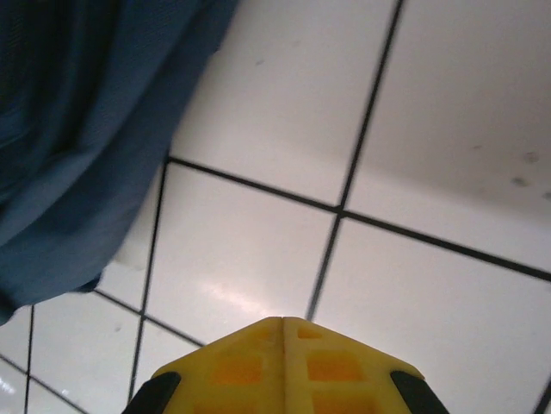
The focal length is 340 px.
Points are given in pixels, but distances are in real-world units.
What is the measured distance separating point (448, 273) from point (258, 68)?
124 millimetres

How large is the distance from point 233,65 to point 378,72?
6.8 centimetres

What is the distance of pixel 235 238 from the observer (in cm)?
17.8

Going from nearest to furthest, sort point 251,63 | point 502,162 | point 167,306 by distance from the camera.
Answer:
point 502,162
point 251,63
point 167,306

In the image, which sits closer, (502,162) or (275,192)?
(502,162)

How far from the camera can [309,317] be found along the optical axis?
16.9 cm

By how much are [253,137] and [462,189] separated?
95 millimetres

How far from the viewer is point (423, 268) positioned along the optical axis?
0.146 metres

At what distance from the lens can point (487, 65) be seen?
12.6cm

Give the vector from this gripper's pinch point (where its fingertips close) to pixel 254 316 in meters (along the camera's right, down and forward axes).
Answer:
(-0.013, 0.022, 0.088)

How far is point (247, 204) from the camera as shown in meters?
0.172

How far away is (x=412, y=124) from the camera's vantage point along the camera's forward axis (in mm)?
139

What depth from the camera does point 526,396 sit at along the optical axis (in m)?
0.138

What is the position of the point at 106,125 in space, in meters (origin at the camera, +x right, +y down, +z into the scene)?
(-0.070, -0.035, 0.140)

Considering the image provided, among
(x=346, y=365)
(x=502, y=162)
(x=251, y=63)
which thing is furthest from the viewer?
(x=251, y=63)

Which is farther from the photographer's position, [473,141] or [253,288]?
[253,288]

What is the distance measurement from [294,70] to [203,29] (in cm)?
4.3

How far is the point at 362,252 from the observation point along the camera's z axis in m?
0.154

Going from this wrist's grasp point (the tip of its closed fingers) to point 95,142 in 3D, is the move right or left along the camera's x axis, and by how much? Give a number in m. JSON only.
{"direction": "left", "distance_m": 0.077}

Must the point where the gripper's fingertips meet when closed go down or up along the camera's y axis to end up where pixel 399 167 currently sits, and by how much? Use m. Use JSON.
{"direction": "up", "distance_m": 0.052}

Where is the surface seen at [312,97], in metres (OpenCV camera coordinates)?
(0.017, -0.051, 0.152)

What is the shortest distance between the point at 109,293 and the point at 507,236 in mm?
221

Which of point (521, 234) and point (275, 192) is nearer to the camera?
point (521, 234)

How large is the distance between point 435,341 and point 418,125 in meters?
0.093

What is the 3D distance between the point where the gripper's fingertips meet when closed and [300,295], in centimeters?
7.7

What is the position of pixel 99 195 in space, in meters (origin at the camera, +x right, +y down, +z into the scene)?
(-0.084, -0.007, 0.162)

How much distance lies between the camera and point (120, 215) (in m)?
0.172
